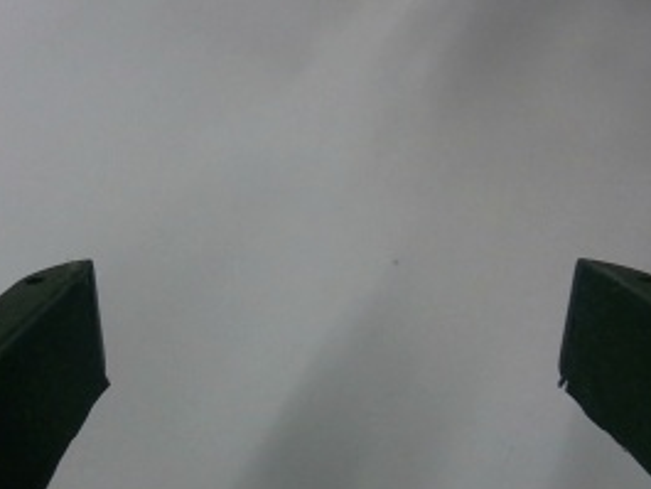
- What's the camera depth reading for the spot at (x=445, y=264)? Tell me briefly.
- The estimated depth of the spot at (x=445, y=264) from the camera is 18.6 cm.
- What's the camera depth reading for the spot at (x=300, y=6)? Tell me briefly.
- The estimated depth of the spot at (x=300, y=6) from the camera is 26.7 cm.
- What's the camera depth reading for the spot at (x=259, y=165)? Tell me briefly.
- The estimated depth of the spot at (x=259, y=165) from the camera is 21.0 cm.
